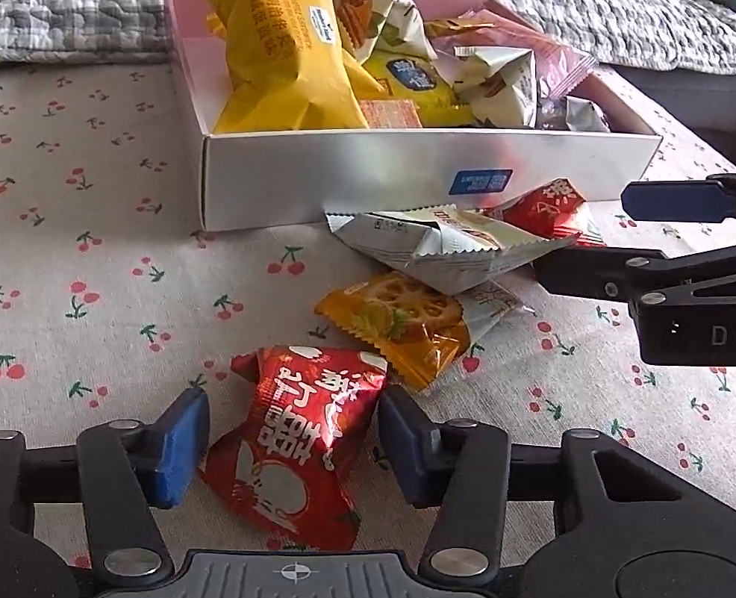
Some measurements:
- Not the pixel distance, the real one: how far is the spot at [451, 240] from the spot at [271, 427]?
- 84 mm.
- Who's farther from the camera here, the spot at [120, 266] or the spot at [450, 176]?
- The spot at [450, 176].
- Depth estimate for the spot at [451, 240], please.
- 178 mm.
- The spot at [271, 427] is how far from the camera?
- 136 mm.
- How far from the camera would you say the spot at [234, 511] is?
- 145 mm.
